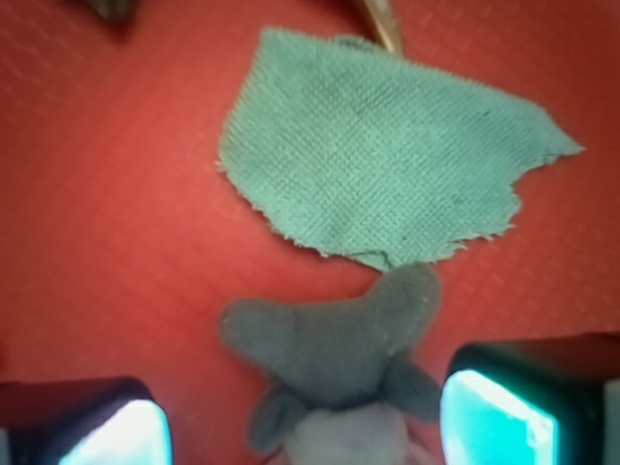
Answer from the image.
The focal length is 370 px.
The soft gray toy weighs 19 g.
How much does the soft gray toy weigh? 19 g
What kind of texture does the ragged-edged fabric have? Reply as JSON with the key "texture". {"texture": "woven"}
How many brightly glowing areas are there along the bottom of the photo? There are two brightly glowing areas.
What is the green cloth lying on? The green cloth is lying on a red surface.
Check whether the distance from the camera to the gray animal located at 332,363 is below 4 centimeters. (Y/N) N
